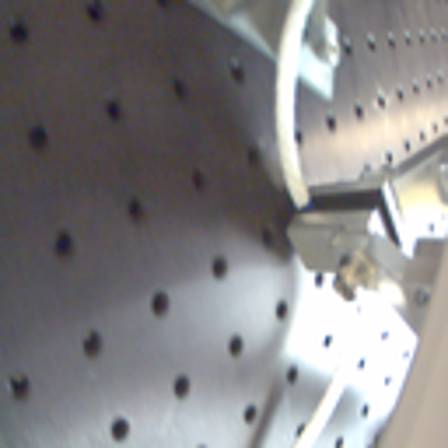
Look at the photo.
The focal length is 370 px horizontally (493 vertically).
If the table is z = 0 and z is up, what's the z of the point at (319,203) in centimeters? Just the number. 1.8
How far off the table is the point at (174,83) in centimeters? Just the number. 0.0
